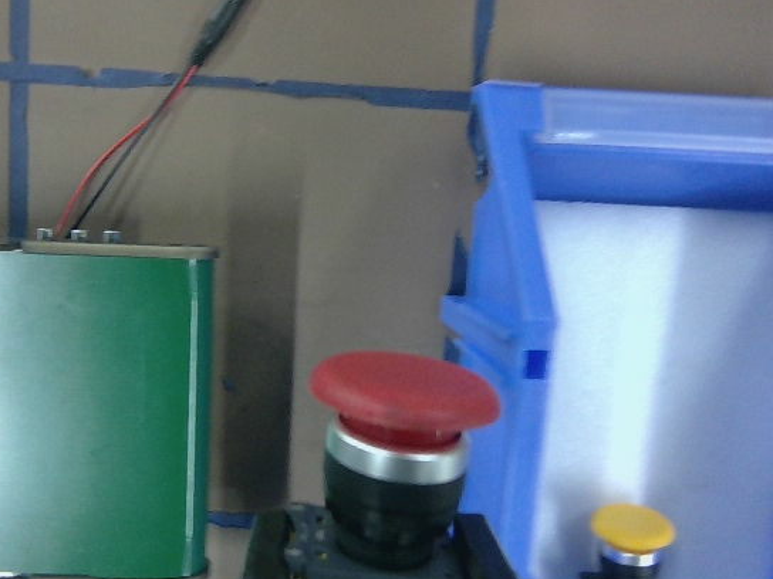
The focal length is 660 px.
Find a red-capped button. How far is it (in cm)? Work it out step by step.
Pixel: (401, 400)
Edge pixels: (320, 401), (498, 401)
Span in pixels = 498 − 320 = 178 px
Physical span ≈ 3.6 cm
Depth = focal length × physical span ÷ span in pixels = 660 × 3.6 ÷ 178 = 13.3 cm
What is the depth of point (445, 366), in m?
0.149
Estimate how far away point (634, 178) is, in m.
0.302
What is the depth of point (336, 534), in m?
0.139
